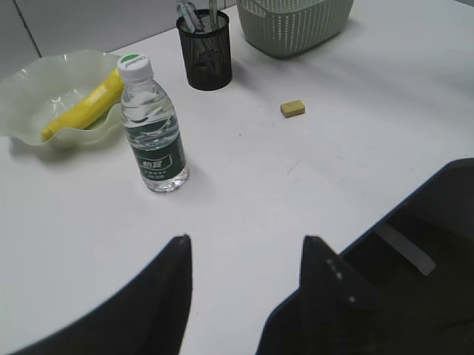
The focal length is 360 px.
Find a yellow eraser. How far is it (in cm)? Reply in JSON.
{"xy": [292, 109], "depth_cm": 53.6}
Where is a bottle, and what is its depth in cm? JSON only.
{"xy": [149, 114], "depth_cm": 36.9}
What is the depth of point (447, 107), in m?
0.536
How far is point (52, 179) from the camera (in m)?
0.480
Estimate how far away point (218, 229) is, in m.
0.413
